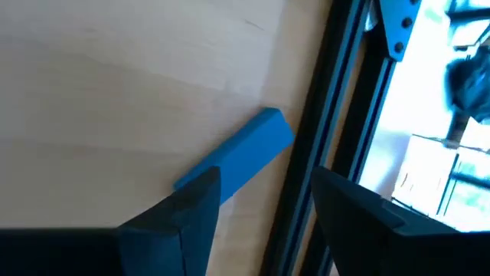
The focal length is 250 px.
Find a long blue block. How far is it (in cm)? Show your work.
Position in the image: (250, 149)
Edge pixels: (223, 143), (251, 177)
Size in pixels = √((251 − 223)² + (177 − 143)²) = 44 px
Real size ≈ 3.3 cm
Depth = focal length × real size / size in pixels = 250 × 3.3 / 44 = 18.8 cm
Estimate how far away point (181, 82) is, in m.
0.161
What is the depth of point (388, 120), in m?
0.261
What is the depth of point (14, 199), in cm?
13.4
